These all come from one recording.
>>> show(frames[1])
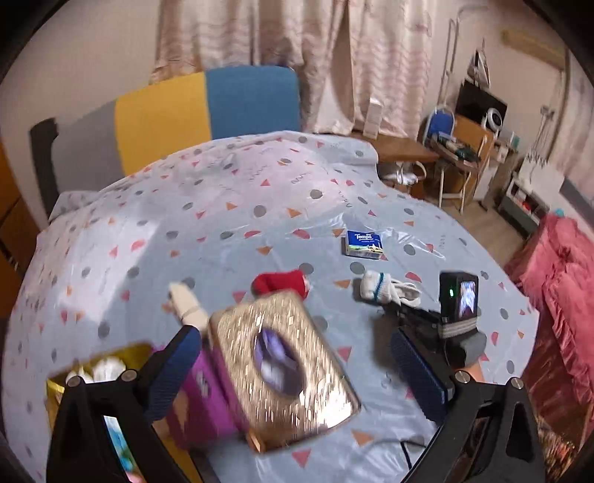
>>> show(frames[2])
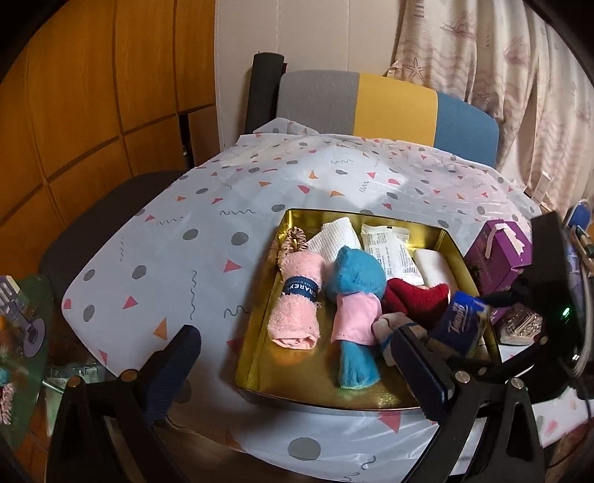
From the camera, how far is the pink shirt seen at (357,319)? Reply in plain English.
That's 21.6 centimeters.
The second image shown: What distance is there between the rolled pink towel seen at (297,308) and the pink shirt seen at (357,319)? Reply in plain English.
It's about 6.2 centimeters.
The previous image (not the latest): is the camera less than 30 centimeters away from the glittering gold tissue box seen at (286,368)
yes
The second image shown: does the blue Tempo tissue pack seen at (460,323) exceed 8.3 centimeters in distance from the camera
yes
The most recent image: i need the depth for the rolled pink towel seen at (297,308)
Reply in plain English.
Close to 23.2 centimeters.
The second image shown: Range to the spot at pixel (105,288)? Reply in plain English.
Estimated at 28.8 centimeters.
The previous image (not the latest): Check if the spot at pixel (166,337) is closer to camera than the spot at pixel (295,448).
no
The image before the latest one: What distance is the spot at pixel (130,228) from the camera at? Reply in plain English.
Roughly 46.1 centimeters.
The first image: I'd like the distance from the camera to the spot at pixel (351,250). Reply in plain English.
It's 45.0 centimeters away.
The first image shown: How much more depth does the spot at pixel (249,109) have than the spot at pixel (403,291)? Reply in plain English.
About 36.2 centimeters.
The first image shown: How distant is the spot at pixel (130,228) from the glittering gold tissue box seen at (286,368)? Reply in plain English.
It comes to 51.0 centimeters.
